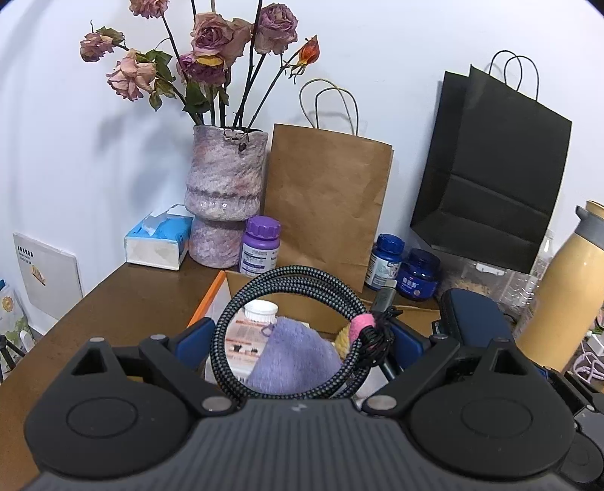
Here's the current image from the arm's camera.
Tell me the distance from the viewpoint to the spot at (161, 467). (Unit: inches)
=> 1.4 in
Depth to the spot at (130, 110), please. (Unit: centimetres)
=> 48.3 cm
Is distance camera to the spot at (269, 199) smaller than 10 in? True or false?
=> false
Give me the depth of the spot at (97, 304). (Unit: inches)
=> 12.5 in
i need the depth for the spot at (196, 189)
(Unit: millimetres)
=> 414 mm
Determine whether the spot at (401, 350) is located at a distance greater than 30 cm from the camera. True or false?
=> false
